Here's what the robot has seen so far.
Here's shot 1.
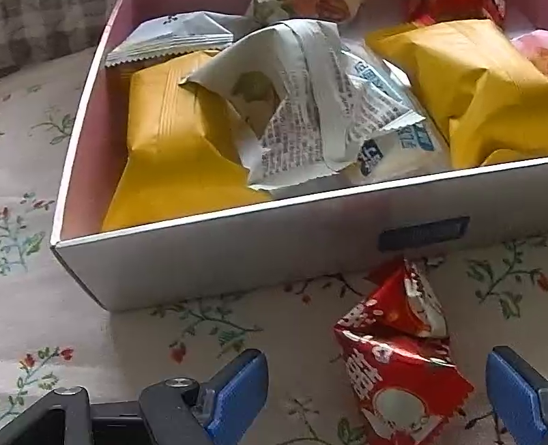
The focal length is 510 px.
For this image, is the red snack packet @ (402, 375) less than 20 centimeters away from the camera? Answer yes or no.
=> Yes
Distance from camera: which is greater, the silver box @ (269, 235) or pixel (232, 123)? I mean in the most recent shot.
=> Pixel (232, 123)
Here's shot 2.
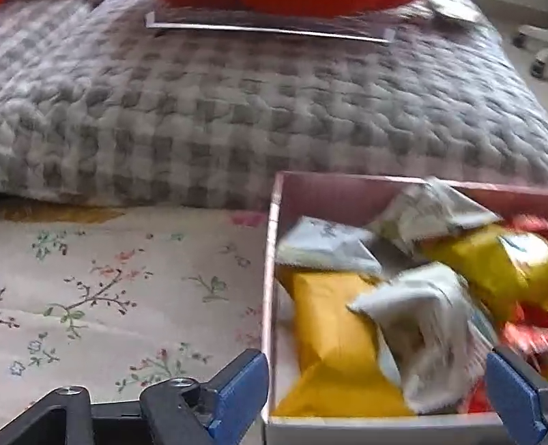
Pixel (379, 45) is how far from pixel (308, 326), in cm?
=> Roughly 33.2 centimeters
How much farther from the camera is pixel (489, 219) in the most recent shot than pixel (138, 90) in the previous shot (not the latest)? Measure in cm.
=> 11.2 centimeters
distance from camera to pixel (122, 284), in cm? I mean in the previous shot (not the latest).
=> Roughly 17.6 centimeters
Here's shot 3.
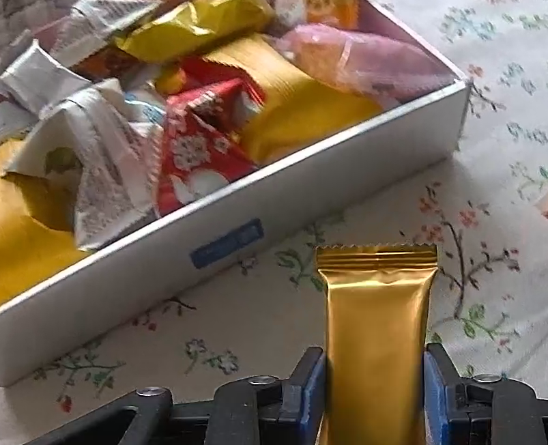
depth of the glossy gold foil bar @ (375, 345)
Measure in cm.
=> Roughly 14.4 centimeters
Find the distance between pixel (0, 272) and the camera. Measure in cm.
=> Roughly 18.6 centimeters
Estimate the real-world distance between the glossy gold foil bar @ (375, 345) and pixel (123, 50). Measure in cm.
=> Roughly 20.3 centimeters
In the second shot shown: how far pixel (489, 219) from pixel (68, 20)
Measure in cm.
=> Roughly 54.4 centimeters
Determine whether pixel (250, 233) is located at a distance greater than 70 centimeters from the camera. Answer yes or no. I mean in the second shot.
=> No
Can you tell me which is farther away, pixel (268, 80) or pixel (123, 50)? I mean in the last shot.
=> Pixel (123, 50)
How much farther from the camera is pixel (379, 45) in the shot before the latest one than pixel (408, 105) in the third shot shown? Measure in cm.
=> 28.4 centimeters
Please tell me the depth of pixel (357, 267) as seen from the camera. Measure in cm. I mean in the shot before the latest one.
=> Roughly 29.6 centimeters
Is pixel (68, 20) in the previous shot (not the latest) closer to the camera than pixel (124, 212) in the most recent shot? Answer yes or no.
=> No
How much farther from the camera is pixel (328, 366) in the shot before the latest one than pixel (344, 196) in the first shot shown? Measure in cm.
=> 9.0 centimeters
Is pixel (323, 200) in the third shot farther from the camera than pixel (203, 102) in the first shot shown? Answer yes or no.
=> Yes
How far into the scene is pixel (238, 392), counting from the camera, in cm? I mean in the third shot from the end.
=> Roughly 11.4 centimeters
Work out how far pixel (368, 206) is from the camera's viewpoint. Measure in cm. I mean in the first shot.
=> Roughly 15.6 centimeters
